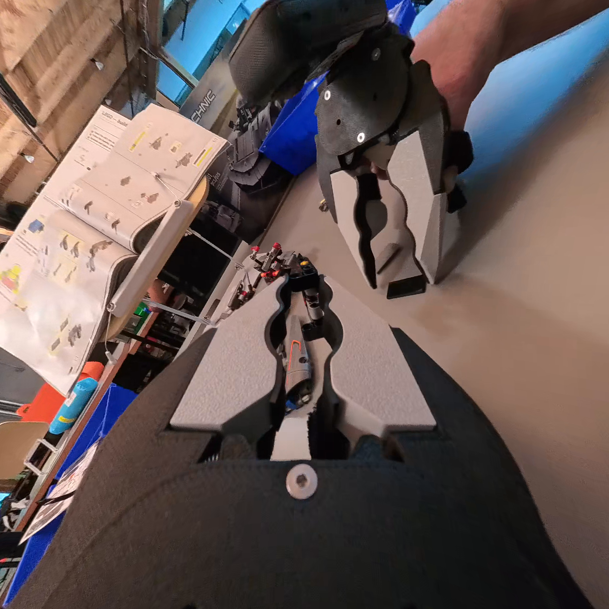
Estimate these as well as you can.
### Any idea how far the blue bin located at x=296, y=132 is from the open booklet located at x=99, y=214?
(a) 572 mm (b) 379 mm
(b) 379 mm

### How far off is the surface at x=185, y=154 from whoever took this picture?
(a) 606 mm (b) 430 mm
(b) 430 mm

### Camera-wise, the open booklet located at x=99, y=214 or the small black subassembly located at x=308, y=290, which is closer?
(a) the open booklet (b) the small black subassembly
(b) the small black subassembly

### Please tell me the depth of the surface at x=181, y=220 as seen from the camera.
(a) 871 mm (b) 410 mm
(b) 410 mm

